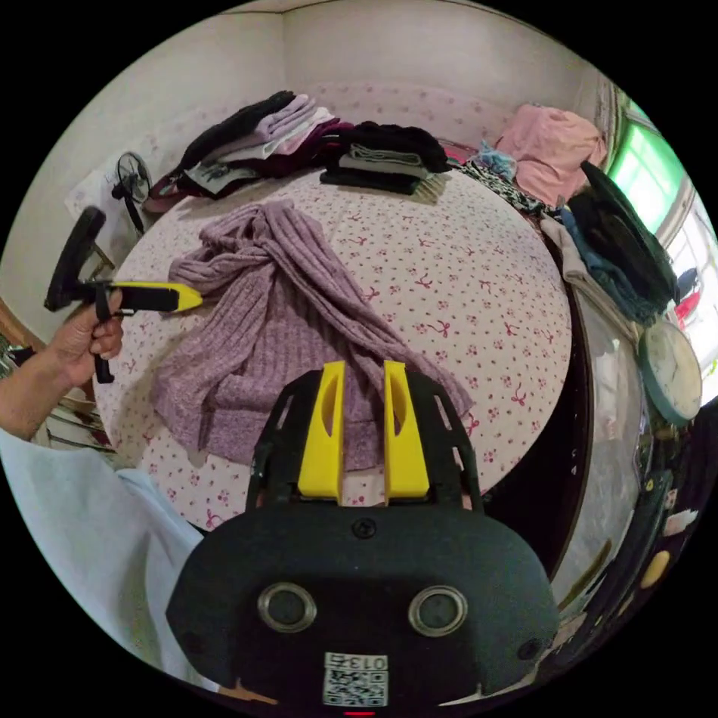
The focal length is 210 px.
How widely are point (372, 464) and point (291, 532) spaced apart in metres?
0.18

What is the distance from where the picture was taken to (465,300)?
12.10 inches

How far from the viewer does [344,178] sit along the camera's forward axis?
463 millimetres

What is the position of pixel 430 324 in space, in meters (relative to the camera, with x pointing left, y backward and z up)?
(-0.100, -0.285, 0.049)

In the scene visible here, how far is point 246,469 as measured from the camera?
203mm

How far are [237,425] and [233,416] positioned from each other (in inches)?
0.47

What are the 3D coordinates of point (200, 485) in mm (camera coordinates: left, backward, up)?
(196, -190, -154)

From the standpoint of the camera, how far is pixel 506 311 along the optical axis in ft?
1.00

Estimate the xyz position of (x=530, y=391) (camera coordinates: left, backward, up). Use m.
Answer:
(-0.249, -0.247, -0.046)

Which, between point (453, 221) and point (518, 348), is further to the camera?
point (453, 221)

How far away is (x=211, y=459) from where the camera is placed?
8.02 inches

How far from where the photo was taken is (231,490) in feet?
0.63

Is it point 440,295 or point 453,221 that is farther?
point 453,221

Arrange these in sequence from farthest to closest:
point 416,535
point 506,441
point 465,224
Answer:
point 465,224
point 506,441
point 416,535

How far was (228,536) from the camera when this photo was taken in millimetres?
38

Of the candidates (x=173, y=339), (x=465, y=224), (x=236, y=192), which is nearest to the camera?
(x=173, y=339)

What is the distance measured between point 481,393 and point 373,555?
0.26m

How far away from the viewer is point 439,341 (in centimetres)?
27.5

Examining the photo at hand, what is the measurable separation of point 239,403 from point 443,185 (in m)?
0.79

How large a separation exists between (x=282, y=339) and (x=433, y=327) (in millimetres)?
202

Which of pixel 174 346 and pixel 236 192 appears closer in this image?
pixel 174 346

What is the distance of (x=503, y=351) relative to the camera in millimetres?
272

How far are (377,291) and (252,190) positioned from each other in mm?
589
